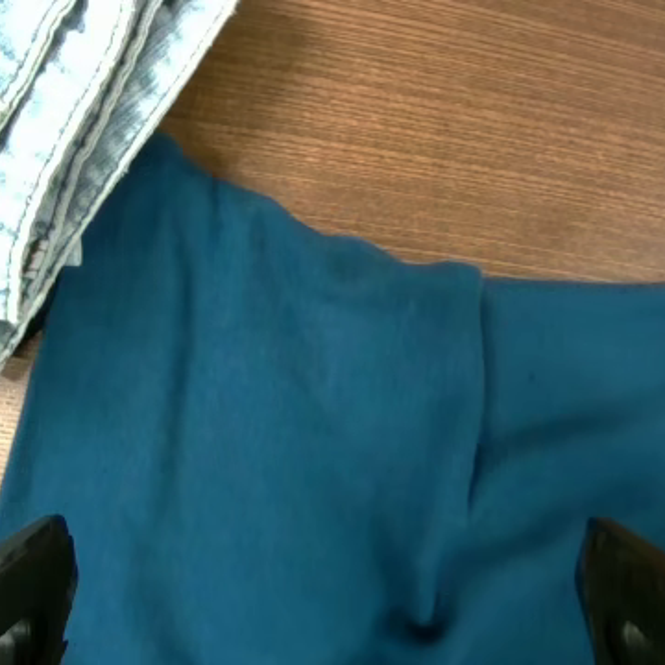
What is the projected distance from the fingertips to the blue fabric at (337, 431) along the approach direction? 13.3 cm
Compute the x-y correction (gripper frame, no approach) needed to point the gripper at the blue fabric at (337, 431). right: 0.3 cm, then down: 7.2 cm
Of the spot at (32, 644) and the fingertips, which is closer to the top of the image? the fingertips
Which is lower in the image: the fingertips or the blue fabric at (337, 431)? the fingertips
